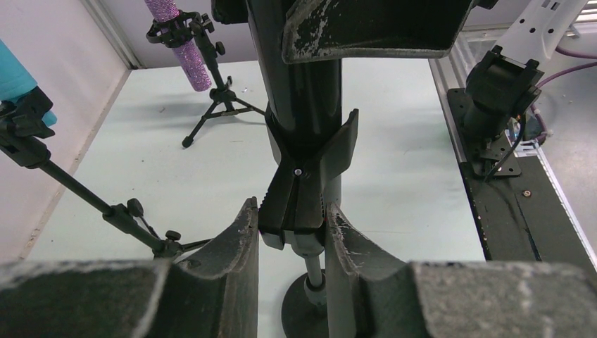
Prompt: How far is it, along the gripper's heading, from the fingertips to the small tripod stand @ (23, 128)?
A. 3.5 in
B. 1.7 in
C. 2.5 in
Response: A.

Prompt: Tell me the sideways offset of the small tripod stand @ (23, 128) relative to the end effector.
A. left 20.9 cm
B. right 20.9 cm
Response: A.

